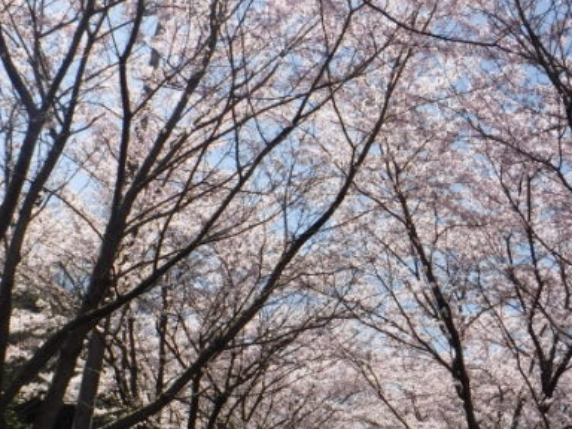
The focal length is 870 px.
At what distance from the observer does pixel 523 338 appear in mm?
17430

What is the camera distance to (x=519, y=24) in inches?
322

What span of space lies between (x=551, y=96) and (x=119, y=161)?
201 inches

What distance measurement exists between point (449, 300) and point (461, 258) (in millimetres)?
773

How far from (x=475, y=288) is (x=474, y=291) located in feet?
0.47

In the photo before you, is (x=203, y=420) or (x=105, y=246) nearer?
(x=105, y=246)

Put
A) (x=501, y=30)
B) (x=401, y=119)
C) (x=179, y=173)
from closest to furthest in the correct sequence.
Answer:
1. (x=501, y=30)
2. (x=401, y=119)
3. (x=179, y=173)

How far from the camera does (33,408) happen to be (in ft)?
68.8

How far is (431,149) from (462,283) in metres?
3.21

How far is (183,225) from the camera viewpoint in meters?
14.6

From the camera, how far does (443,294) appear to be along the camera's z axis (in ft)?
48.4

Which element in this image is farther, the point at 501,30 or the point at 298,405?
the point at 298,405

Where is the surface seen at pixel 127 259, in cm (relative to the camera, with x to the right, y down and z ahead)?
(-256, 74, 1416)

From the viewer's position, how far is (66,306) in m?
13.6

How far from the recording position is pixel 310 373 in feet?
68.9

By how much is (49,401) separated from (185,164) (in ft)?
17.0

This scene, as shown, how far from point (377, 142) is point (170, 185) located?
3.55 metres

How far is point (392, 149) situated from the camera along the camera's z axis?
13.1 meters

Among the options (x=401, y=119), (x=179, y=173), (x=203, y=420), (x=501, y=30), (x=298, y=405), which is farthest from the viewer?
(x=298, y=405)

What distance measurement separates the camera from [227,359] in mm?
19413

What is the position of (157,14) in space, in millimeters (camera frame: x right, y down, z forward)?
(-1356, -2109, 9451)

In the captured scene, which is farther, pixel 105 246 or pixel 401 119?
pixel 401 119

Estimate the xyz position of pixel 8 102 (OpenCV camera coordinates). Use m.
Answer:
(-3.08, -1.24, 9.93)
